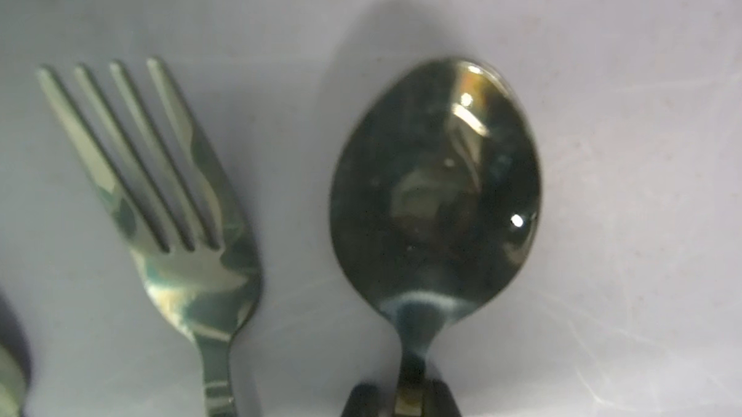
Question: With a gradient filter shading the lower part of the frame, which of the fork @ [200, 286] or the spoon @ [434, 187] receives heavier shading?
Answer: the fork

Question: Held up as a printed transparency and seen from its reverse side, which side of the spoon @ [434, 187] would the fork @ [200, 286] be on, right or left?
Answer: right

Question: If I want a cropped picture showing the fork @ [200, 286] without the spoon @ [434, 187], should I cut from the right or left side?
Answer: right

